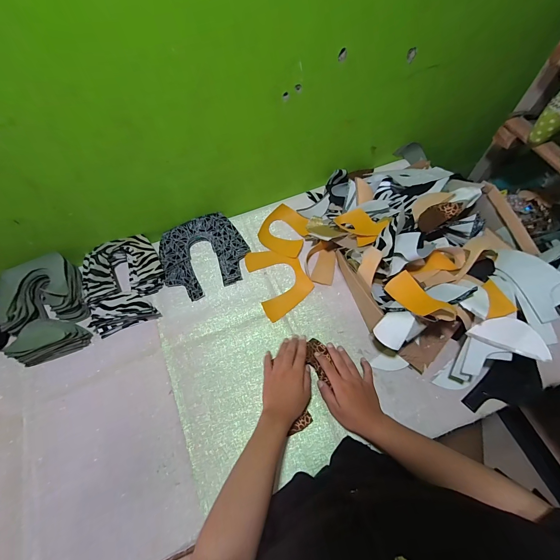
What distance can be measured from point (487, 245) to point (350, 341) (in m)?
0.328

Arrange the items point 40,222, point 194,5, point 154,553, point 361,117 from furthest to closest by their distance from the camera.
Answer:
1. point 361,117
2. point 40,222
3. point 154,553
4. point 194,5

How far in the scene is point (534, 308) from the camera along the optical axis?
469 millimetres

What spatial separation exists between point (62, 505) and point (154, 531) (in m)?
0.183

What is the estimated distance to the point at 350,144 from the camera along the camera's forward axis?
69.4 centimetres

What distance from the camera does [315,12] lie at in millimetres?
442

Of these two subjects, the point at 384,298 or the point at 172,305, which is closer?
the point at 384,298

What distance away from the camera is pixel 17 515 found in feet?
1.629

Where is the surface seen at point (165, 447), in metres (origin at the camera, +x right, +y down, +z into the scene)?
(-0.206, 0.302, 0.525)

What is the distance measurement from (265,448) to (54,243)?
23.47 inches

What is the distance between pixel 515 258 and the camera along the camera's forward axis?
1.670ft

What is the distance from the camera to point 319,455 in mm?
508

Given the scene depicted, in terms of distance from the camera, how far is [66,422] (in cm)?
55.7

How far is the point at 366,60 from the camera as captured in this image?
1.771ft

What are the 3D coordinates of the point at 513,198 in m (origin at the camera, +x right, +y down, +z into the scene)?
(0.654, -0.227, 0.816)

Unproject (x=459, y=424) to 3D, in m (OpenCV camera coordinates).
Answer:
(0.323, 0.259, 0.524)

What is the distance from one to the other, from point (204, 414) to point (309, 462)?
0.207 metres

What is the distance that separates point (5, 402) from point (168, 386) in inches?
12.45

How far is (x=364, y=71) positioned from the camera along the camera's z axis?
0.555 m

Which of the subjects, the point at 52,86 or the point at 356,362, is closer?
the point at 52,86

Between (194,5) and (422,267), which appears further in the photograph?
(422,267)

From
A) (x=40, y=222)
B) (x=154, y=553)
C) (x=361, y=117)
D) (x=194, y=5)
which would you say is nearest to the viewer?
(x=194, y=5)

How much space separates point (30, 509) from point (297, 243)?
0.702m
